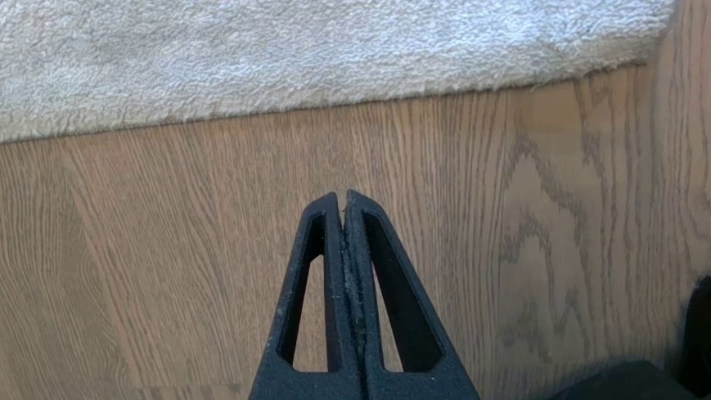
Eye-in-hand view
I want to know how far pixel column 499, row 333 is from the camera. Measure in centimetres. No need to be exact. 55 centimetres
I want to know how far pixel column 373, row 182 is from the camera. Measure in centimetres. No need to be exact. 49 centimetres
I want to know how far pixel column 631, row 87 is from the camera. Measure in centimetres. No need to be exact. 47 centimetres
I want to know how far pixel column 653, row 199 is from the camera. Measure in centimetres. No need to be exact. 50 centimetres
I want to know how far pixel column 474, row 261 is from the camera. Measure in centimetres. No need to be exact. 52 centimetres
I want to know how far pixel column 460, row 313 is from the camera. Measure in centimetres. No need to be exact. 54 centimetres
